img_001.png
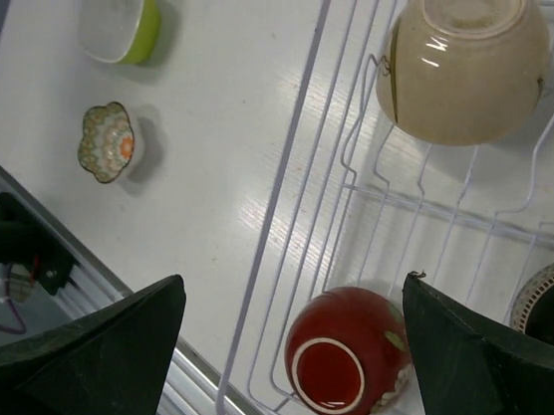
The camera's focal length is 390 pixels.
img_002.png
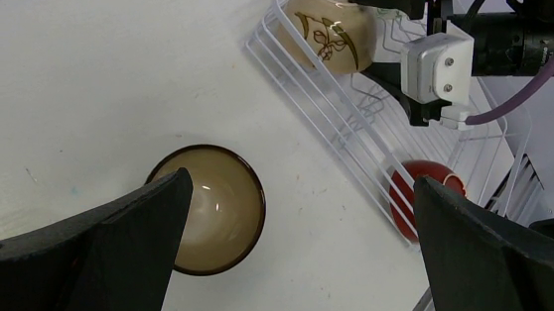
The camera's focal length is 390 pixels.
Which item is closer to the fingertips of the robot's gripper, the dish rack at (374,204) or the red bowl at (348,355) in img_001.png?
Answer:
red bowl
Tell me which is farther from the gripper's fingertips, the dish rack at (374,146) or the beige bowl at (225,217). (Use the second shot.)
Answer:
dish rack
